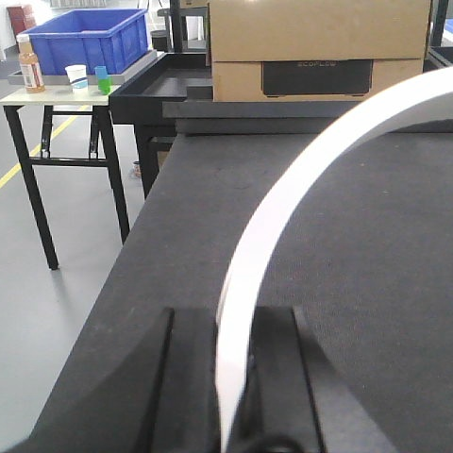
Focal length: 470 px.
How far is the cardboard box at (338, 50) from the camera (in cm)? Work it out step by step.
True span ≈ 45.9 cm
Opposite edges: (211, 50), (425, 50)
Span in the image = 425 - 211 = 214 px
Distance = focal length * true span / span in the image = 470 * 45.9 / 214 = 100.8 cm
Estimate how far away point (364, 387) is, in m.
0.472
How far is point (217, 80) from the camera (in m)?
1.075
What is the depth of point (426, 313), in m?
0.558
